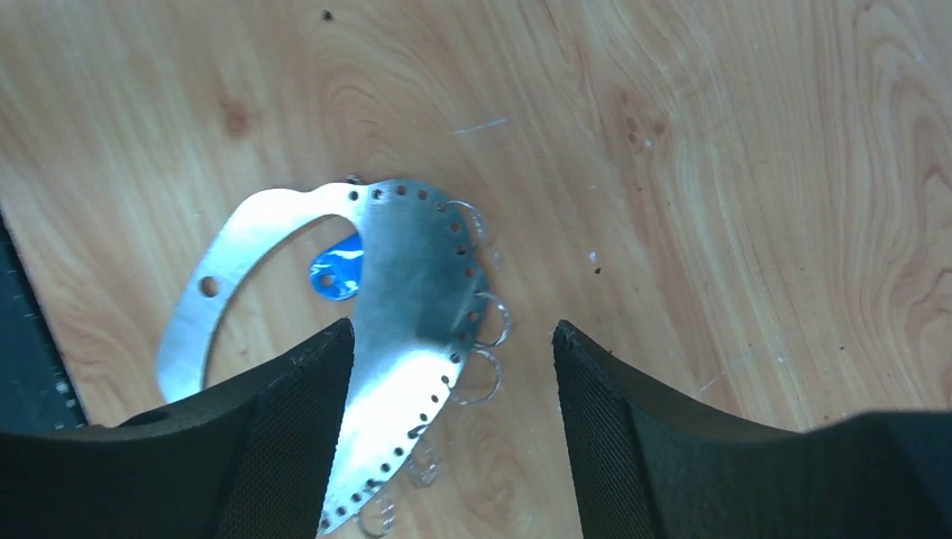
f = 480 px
From the gripper camera's point of view, where exactly is the blue key? Please answer with x, y, z in cm using the axes x right, y down, z forward.
(-5.8, 0.0, 20.5)
